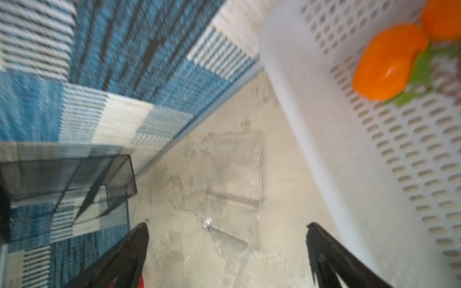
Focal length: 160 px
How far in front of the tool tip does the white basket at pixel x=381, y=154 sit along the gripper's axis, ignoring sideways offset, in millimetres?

95mm along the approach axis.

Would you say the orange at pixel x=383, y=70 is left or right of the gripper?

Looks like right.

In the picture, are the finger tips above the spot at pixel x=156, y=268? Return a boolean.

True.

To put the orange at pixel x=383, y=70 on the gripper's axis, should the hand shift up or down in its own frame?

You'd move up.

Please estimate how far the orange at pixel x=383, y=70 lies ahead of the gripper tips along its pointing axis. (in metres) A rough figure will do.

0.09m more.

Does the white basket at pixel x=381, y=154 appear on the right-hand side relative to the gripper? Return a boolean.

True

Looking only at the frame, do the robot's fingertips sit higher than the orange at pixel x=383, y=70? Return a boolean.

False.

